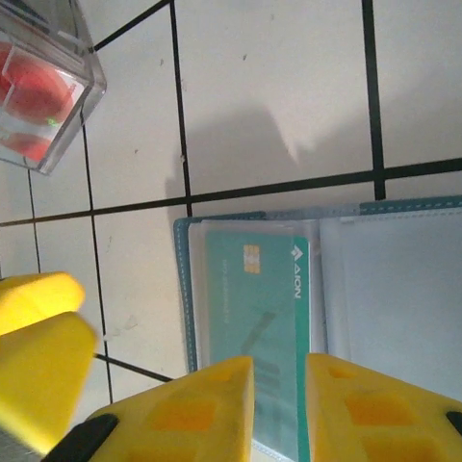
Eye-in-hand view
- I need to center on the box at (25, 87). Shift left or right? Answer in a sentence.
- The lateral correction needed for the box at (25, 87) is to the left.
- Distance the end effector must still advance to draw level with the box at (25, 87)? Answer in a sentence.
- The fingertips would draw level with the box at (25, 87) after a forward move of 17 centimeters.
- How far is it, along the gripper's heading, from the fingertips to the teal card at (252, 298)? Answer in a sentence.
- The axial distance from the jaws to the teal card at (252, 298) is 6 centimeters.
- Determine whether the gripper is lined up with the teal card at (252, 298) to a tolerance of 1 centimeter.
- No
